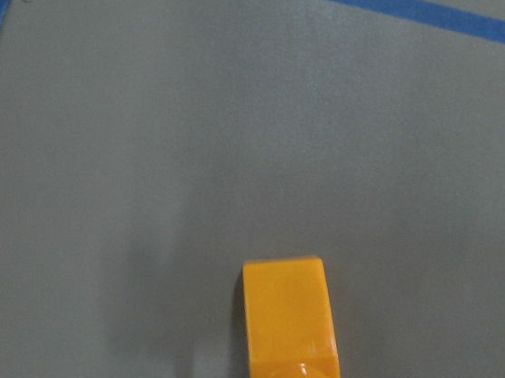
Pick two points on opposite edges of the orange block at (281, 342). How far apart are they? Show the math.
Actual span ≈ 3.0 cm
Edges: (248, 345), (334, 338)
Span in the image = √((334 − 248)² + (345 − 338)²) = 86 px
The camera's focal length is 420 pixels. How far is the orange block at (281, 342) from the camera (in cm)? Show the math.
Distance = focal length × actual span / span in the image = 420 × 3.0 / 86 = 14.7 cm
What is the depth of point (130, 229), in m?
0.183
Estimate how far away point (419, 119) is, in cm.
18.2
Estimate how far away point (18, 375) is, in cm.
18.2
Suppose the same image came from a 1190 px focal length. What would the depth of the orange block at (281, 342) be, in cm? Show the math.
Distance = focal length × actual span / span in the image = 1190 × 3.0 / 86 = 41.5 cm
